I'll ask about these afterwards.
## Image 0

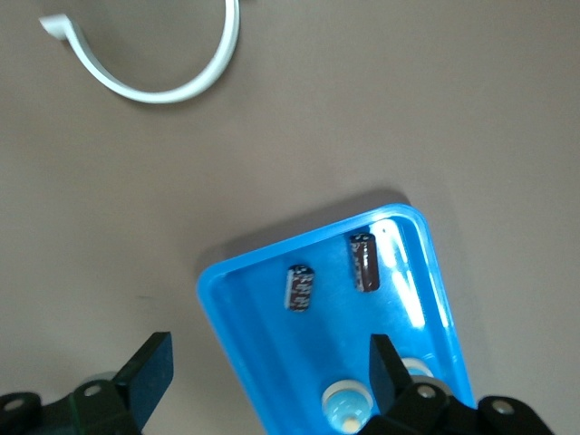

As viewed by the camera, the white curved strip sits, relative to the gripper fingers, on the left.
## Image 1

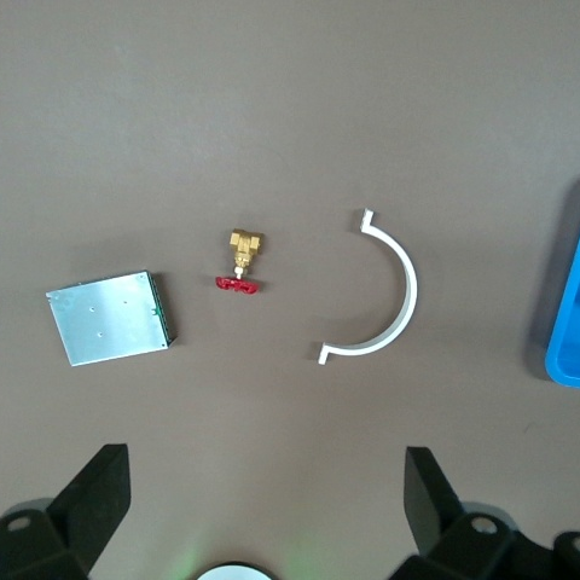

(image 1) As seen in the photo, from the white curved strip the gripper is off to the left.
